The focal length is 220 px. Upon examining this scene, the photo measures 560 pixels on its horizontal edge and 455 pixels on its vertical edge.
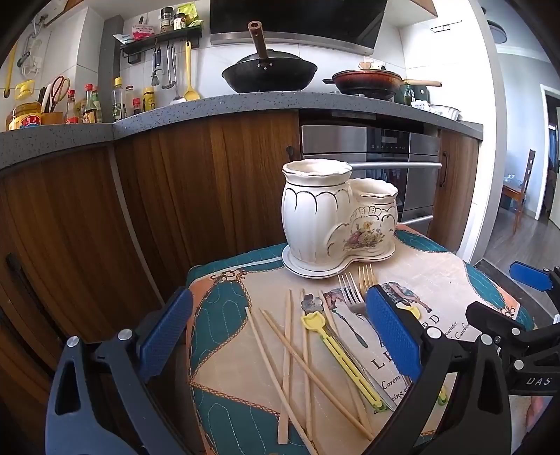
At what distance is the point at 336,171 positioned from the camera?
0.23 metres

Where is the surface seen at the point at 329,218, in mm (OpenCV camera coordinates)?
(58, -12, 236)

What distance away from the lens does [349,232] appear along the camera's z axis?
0.842 feet

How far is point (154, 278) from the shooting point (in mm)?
554

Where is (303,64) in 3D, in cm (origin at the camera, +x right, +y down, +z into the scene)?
(9.0, -56.4, 57.2)

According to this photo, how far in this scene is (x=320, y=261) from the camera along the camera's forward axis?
272 millimetres

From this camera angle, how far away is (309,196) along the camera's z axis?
23.2 cm

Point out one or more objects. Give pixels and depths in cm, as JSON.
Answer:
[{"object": "cream ceramic two-cup utensil holder", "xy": [336, 220], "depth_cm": 23.9}, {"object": "silver fork", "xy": [350, 294], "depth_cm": 26.2}]

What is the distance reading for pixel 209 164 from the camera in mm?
474

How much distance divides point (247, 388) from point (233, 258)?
0.22m

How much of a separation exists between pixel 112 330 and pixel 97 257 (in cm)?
14.5

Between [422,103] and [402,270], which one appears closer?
[402,270]

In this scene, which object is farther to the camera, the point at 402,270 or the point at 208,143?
the point at 208,143

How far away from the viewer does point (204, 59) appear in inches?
29.64

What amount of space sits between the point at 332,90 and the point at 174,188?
0.99m

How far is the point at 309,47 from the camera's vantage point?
835 millimetres

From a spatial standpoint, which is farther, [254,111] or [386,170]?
[386,170]

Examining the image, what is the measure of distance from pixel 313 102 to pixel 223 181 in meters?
0.29
